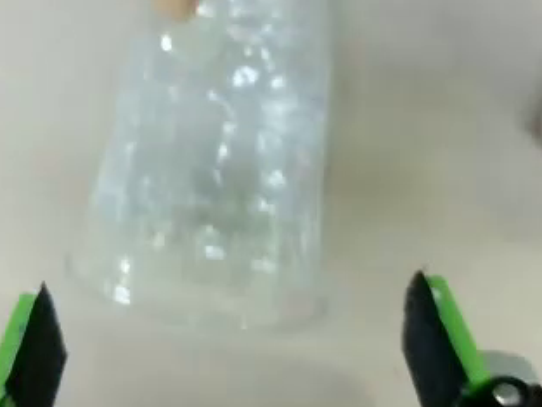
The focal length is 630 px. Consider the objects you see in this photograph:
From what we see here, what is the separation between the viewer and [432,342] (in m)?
0.125

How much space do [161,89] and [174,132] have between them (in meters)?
0.017

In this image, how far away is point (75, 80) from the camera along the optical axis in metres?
0.242

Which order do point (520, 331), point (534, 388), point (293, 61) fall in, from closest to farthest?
point (534, 388) → point (293, 61) → point (520, 331)

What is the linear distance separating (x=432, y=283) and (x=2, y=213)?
0.651 feet

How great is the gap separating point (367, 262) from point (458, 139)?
60mm

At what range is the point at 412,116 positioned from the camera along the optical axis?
0.237 metres

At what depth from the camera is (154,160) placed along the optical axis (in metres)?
0.245

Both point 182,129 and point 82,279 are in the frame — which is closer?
point 182,129

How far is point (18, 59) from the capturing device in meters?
0.241

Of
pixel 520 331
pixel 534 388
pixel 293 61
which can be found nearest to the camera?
pixel 534 388

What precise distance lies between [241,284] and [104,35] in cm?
11.4

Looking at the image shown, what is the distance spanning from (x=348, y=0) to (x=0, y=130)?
0.152 m

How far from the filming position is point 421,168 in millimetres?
242

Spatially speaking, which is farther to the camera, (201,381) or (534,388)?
(201,381)

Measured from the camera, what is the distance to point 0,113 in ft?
0.813

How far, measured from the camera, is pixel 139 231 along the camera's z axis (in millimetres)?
253

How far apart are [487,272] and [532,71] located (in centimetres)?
8.2

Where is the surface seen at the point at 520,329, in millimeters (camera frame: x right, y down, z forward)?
(108, 56, 257)

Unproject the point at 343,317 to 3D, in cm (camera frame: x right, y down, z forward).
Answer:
(3.1, 4.7, 26.0)

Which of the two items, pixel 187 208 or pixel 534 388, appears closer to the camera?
pixel 534 388

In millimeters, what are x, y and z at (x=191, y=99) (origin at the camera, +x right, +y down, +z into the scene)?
(-30, -39, 238)

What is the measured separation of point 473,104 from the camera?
234 millimetres
